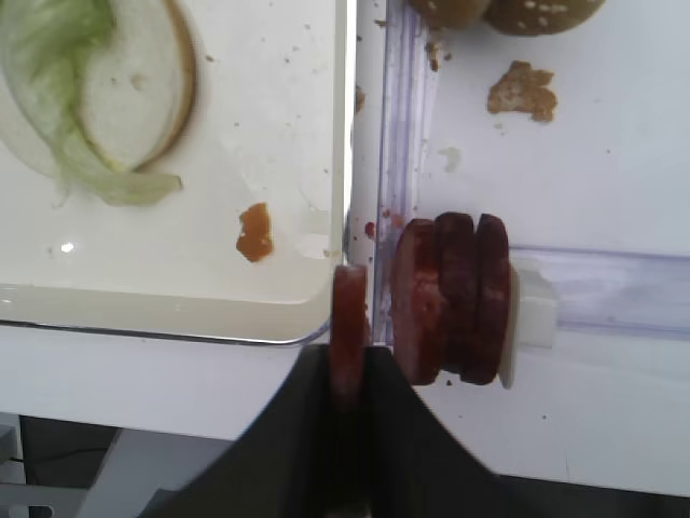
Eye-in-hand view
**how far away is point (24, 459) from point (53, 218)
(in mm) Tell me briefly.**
I'd say 1126 mm.

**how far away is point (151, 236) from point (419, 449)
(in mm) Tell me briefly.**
I'd say 191 mm.

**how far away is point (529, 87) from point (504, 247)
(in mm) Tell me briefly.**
I'd say 73 mm.

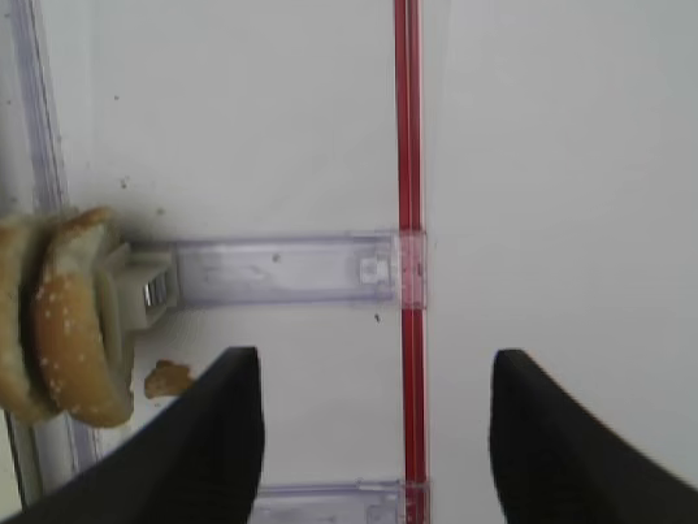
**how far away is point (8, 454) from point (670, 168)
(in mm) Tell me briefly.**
I'd say 347 mm.

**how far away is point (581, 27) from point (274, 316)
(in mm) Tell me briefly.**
I'd say 191 mm.

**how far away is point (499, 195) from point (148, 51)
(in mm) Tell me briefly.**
I'd say 168 mm.

